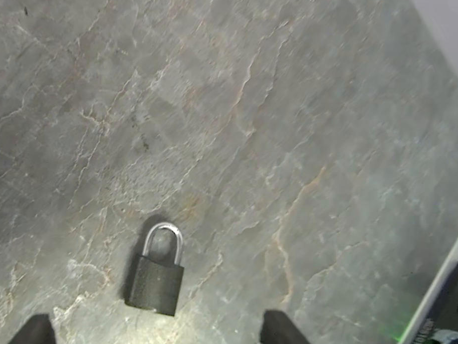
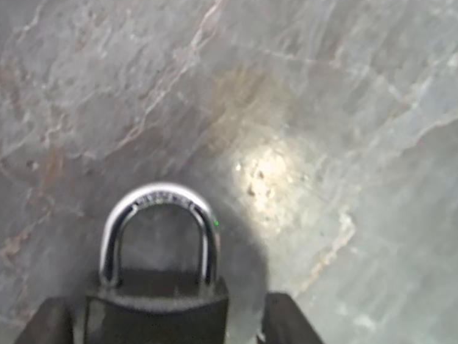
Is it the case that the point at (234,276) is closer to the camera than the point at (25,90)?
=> No
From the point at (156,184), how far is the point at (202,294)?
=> 2.5cm
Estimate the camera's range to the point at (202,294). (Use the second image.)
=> 9.8cm
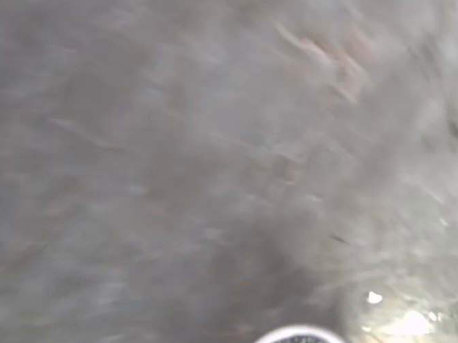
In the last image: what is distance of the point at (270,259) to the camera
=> 11.1cm
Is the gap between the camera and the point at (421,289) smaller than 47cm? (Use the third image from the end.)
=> Yes
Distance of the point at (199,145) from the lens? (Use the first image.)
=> 24.6cm
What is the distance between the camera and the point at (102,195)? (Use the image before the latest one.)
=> 9.5cm
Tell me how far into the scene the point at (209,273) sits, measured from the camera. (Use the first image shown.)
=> 23.8cm
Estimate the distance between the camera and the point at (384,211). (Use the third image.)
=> 10.8cm
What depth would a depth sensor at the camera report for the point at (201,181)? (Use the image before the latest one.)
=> 9.9cm
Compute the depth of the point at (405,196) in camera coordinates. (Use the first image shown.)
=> 35.5cm
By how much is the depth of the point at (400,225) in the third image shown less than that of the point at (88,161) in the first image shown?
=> 9.3cm
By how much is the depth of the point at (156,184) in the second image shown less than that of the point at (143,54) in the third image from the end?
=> 13.5cm
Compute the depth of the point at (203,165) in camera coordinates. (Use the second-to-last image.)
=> 9.7cm
